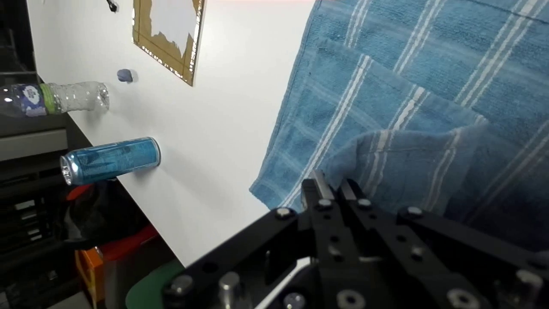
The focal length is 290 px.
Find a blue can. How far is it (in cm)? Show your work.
Location: (113, 161)
Edge pixels: (107, 143), (114, 178)
Span in the image = sqrt((114 - 107)^2 + (178 - 143)^2) = 36 px
Actual span: about 6.6 cm
Depth = focal length * actual span / span in the image = 290 * 6.6 / 36 = 53.2 cm
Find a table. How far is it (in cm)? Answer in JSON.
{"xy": [223, 141], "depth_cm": 46.2}
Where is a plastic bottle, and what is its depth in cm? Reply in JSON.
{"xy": [73, 97], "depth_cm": 68.7}
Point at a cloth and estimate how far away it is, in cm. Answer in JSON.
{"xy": [484, 51], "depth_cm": 22.0}
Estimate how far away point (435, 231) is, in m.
0.106
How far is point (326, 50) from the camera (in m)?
0.302
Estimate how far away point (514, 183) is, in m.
0.221
